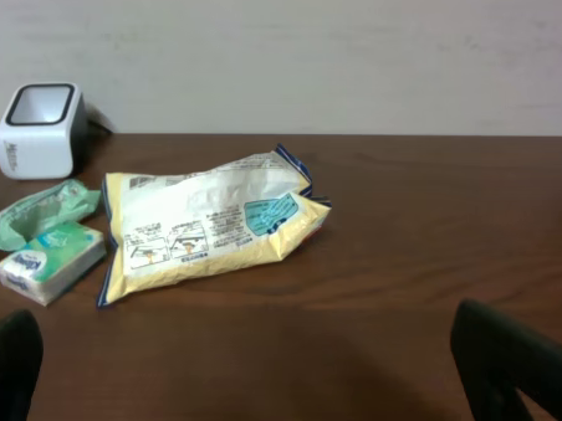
Suppose someone pokes the white scanner at [41, 131] so it slides left in the picture; does it go away from the centre or toward the centre of the frame?
(A) away from the centre
(B) toward the centre
Answer: A
A card covers exactly one half of the image, left or right. Which half must it be if the light green wrapper at [59, 205] is hidden?
(A) left
(B) right
Answer: A
